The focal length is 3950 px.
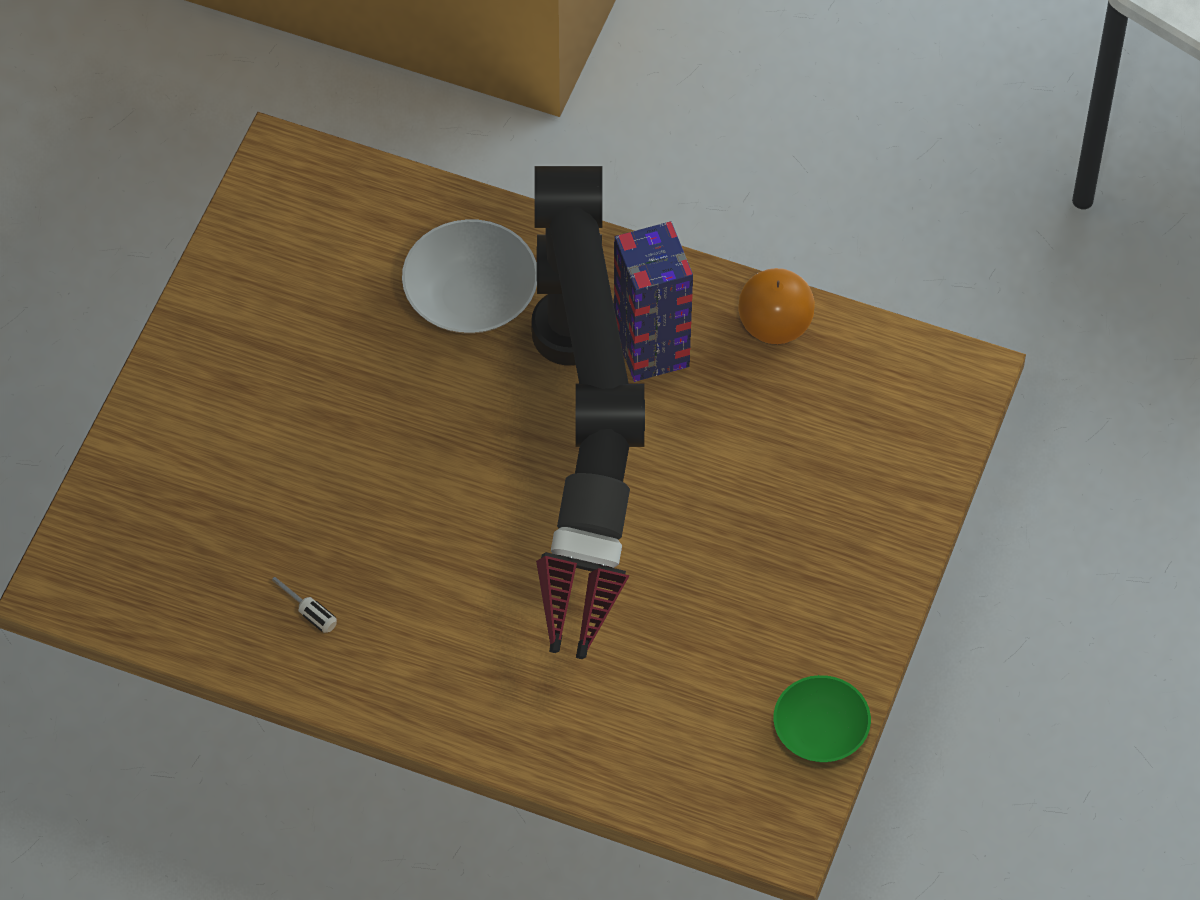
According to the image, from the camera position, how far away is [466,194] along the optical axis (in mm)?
4471

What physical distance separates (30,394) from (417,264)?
2.842ft

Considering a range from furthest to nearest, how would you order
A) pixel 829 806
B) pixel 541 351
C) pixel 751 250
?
pixel 751 250
pixel 541 351
pixel 829 806

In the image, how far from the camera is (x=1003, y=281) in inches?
202.97

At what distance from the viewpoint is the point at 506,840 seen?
15.536 ft

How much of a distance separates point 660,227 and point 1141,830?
3.435 ft

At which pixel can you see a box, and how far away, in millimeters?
[653, 300], 4212 millimeters

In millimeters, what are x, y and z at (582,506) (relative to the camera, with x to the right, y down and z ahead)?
(-18, 57, 3948)

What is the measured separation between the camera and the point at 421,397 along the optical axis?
4.330 metres

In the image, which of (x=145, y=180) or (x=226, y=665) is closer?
(x=226, y=665)

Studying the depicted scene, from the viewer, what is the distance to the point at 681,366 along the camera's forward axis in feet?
14.251

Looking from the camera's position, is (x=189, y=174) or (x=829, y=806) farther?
(x=189, y=174)

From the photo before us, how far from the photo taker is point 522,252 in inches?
172.84

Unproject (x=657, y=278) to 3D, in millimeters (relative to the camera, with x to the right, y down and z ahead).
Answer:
(61, -182, 4191)

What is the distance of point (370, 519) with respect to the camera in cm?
424.9

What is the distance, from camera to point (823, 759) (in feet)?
13.363

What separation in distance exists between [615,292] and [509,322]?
0.144m

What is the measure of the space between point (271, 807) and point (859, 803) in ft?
2.327
